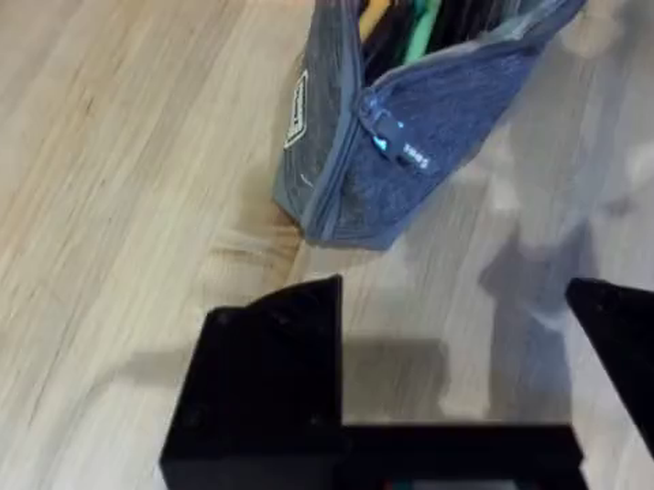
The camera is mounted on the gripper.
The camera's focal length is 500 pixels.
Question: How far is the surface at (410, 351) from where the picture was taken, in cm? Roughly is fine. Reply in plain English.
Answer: I'd say 27 cm.

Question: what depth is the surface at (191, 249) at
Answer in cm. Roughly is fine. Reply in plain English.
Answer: 28 cm.

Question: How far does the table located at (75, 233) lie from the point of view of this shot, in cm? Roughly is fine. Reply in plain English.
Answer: It's about 28 cm away.

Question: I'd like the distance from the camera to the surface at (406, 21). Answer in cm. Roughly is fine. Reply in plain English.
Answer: 28 cm or so.

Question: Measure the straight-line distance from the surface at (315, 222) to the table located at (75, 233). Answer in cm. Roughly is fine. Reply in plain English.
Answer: Just about 14 cm.

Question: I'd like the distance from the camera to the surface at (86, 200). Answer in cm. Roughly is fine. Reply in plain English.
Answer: It's roughly 28 cm from the lens.

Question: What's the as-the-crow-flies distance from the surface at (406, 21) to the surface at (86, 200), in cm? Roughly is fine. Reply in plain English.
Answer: My estimate is 20 cm.

